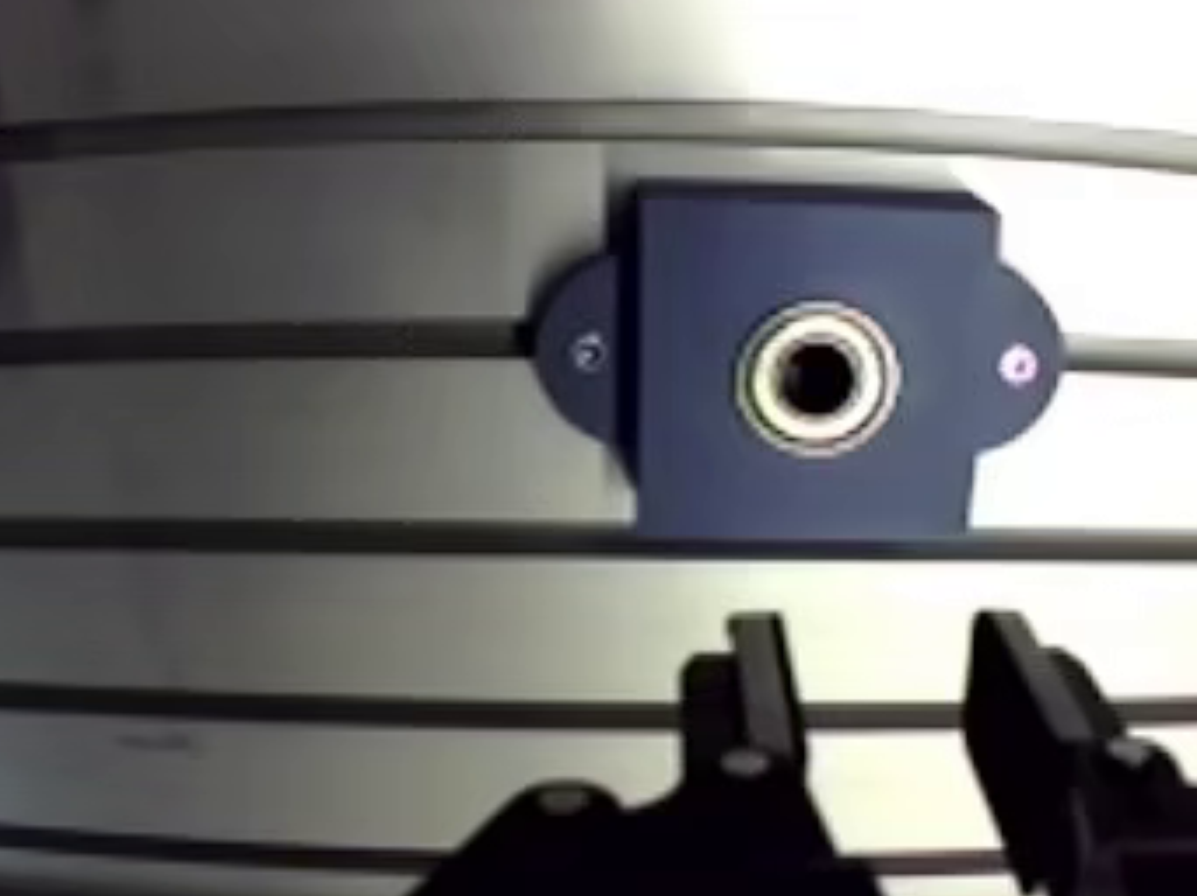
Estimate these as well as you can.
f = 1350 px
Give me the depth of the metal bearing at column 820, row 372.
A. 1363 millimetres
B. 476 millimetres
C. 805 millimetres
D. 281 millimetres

D

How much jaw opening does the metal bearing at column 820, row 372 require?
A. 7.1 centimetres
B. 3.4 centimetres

B

